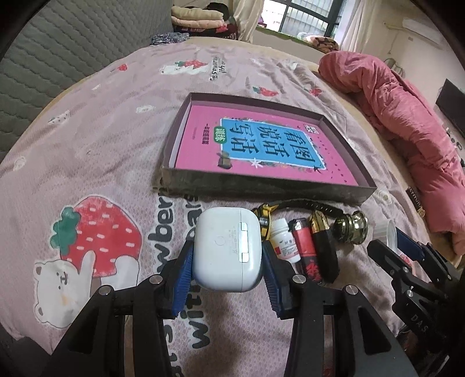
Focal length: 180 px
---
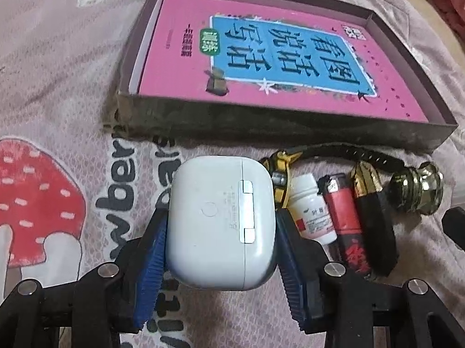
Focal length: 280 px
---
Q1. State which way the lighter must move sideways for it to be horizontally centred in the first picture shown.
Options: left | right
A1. left

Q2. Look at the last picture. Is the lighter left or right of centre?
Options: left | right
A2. right

